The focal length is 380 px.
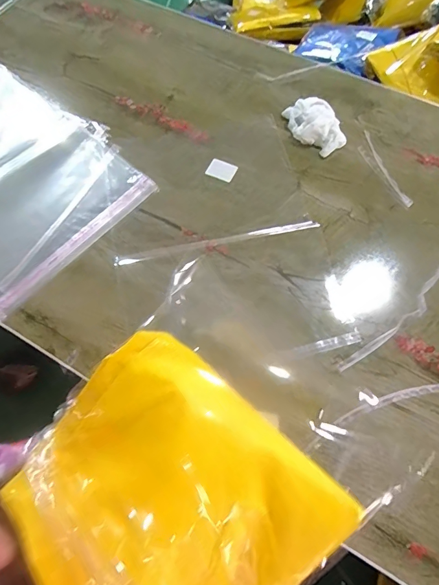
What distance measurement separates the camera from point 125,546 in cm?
24.8

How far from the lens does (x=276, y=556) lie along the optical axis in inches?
10.21

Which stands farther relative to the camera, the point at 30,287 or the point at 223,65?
the point at 223,65

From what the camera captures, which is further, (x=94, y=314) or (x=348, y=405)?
(x=94, y=314)

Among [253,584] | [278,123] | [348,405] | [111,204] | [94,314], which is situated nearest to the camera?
[253,584]

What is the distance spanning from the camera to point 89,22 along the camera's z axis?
0.69 meters

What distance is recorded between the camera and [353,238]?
49.9 cm

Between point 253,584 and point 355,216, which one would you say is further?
point 355,216

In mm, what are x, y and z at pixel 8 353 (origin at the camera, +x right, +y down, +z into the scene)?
(-503, 146, 915)

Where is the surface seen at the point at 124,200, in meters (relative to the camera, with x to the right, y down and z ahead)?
(-0.130, -0.127, 0.527)

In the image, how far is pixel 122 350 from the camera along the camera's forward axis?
289 mm

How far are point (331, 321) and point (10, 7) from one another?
2.581 ft

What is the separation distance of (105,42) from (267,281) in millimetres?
539

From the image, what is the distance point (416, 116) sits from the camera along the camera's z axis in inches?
22.90

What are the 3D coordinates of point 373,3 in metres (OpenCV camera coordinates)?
(0.430, -0.804, 1.067)

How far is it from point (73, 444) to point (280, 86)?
59.1 cm

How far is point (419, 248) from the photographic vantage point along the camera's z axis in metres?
0.49

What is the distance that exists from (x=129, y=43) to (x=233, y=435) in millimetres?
690

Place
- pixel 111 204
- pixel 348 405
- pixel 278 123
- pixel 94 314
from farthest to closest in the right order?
pixel 278 123 > pixel 111 204 > pixel 94 314 > pixel 348 405

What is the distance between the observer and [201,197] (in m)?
0.53

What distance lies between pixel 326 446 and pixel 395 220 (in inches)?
11.92

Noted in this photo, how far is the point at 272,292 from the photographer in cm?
46.3

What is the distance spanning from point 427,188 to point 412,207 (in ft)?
0.13
